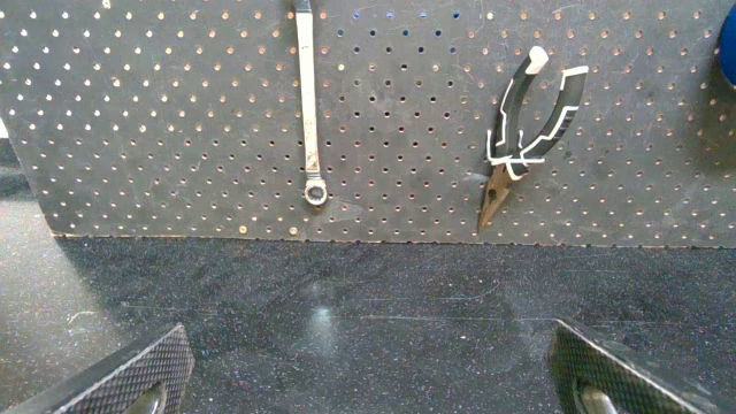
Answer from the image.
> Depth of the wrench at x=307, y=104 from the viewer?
The camera is 31.4 cm from the wrench at x=307, y=104.
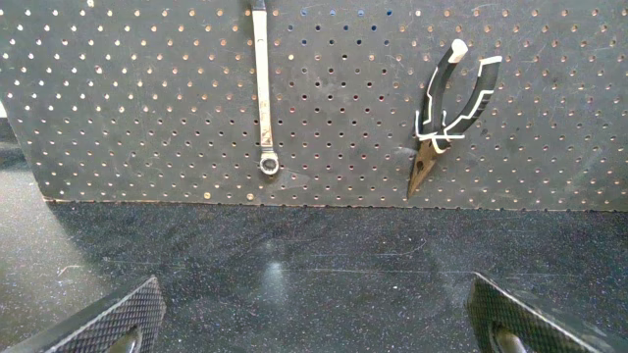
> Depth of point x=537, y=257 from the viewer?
The camera is 31.1 cm from point x=537, y=257.
